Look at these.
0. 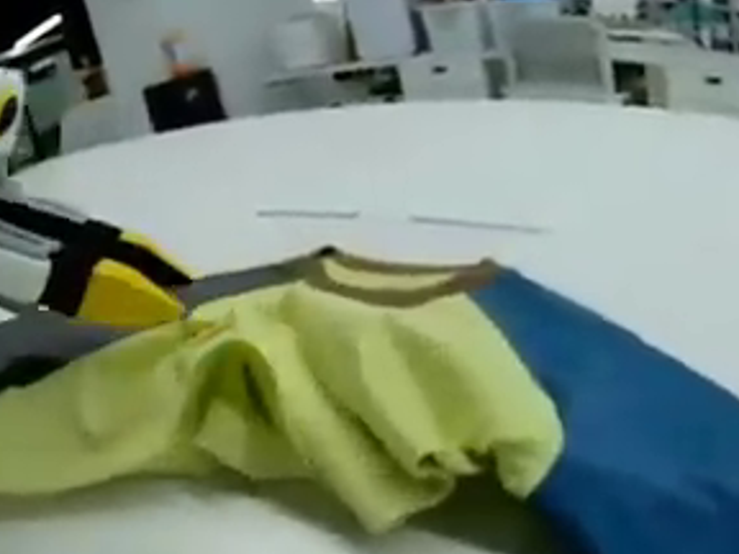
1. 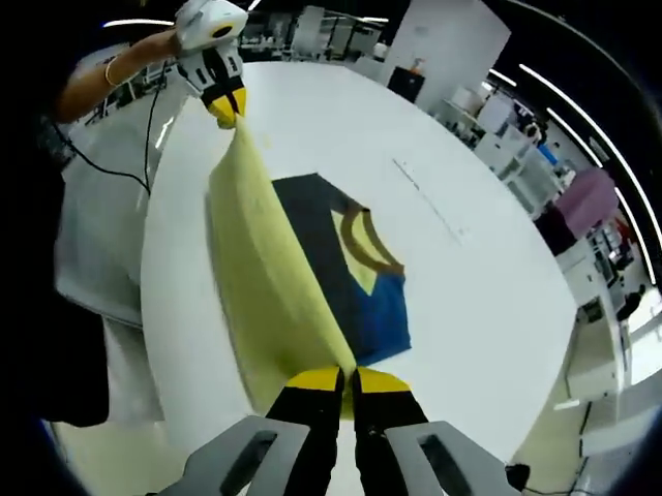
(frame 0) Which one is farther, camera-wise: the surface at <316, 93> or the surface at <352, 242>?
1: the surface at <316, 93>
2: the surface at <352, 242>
1

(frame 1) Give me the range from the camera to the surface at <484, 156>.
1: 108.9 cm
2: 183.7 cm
2

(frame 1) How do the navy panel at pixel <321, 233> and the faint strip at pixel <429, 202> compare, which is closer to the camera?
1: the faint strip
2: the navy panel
2

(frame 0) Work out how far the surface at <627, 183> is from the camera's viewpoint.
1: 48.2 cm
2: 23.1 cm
1

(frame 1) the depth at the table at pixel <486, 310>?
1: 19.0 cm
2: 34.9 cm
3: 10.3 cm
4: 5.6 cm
2

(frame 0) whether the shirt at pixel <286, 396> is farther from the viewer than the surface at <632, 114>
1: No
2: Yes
1

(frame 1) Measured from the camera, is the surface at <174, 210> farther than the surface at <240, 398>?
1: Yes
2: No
1

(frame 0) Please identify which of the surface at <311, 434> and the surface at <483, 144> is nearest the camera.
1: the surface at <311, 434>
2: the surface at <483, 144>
1

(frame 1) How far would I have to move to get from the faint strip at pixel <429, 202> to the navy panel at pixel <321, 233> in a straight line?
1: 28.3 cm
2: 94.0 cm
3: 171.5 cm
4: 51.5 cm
1

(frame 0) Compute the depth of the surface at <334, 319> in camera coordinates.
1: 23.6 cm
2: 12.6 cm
1

